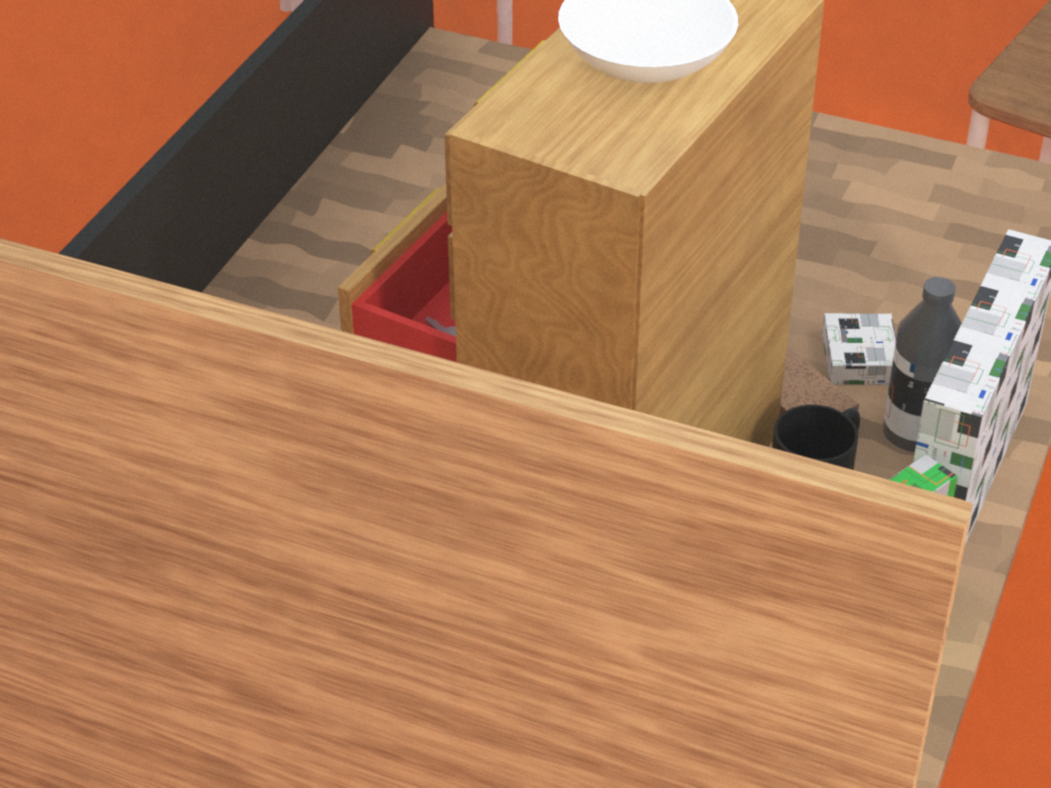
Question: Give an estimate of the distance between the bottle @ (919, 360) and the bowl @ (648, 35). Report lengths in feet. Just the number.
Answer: 1.6

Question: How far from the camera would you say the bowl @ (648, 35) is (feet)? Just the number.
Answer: 5.4

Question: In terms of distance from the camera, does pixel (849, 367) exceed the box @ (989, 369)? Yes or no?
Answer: yes

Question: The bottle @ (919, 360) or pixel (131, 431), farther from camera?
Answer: bottle @ (919, 360)

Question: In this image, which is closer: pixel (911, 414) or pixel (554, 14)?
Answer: pixel (911, 414)

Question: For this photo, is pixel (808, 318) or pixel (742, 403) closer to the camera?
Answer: pixel (742, 403)

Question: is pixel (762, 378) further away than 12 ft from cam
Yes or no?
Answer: no

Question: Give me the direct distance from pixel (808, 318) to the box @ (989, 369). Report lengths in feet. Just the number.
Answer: 1.3

